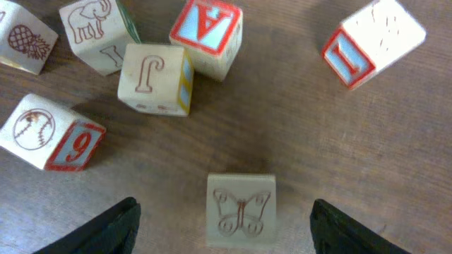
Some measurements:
In the wrist cam view, is the elephant drawing at pixel (87, 17) up or down from where the gripper points, and by how much, in cm? Roughly is fine.
Up by 7 cm
does the gripper need to shift right to line up with the elephant drawing at pixel (87, 17)
Yes or no?
No
How far forward until the jaws are level with the elephant drawing at pixel (87, 17), in cm? Roughly is fine.
6 cm
